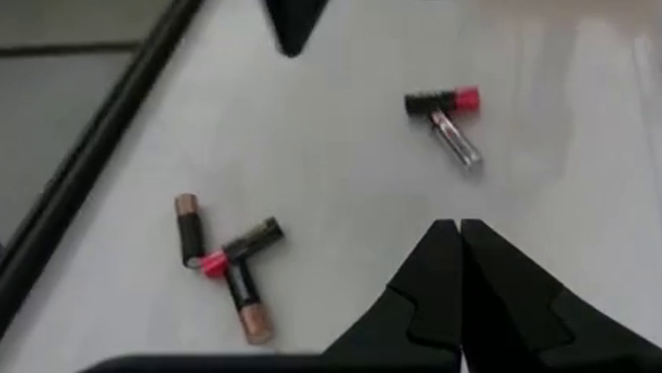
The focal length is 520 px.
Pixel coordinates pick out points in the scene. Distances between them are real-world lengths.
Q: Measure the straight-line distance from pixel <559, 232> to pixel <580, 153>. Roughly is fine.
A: 55 millimeters
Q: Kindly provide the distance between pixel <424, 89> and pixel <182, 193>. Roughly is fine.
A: 174 millimeters
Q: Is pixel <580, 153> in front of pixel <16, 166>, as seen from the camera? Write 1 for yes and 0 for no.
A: 1
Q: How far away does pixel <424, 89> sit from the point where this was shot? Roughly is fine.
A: 355 millimeters
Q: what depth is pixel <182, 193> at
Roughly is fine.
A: 347 millimeters
